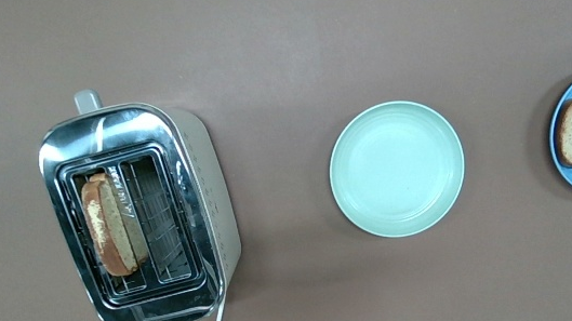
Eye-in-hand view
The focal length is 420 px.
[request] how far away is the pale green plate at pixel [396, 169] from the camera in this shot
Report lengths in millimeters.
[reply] About 625 millimeters
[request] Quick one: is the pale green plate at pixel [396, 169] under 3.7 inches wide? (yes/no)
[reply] No
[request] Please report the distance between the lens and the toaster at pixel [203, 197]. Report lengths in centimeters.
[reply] About 45.7 centimeters
